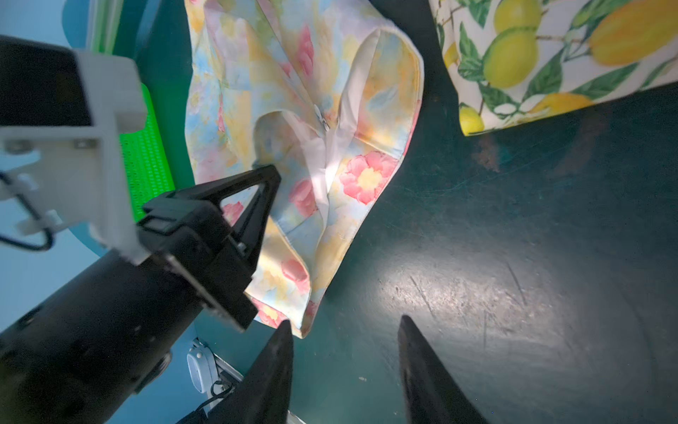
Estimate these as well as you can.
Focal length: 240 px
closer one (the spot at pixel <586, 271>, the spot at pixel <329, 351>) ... the spot at pixel <586, 271>
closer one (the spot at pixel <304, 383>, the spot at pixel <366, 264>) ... the spot at pixel <366, 264>
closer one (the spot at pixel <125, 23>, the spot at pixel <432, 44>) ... the spot at pixel <432, 44>
